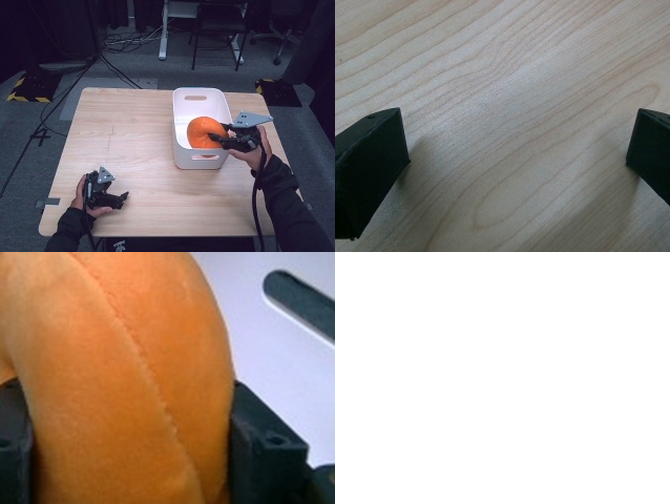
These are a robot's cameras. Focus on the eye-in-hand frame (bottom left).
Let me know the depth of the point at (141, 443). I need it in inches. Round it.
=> I'd estimate 3 inches.
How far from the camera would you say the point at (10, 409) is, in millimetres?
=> I'd estimate 80 millimetres.
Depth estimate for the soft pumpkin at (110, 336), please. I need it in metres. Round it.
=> The soft pumpkin at (110, 336) sits about 0.07 metres away.
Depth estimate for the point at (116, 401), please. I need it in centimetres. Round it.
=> It's roughly 7 centimetres from the lens.
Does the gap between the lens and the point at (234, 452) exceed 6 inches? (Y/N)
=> N
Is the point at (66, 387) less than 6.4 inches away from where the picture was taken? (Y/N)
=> Y
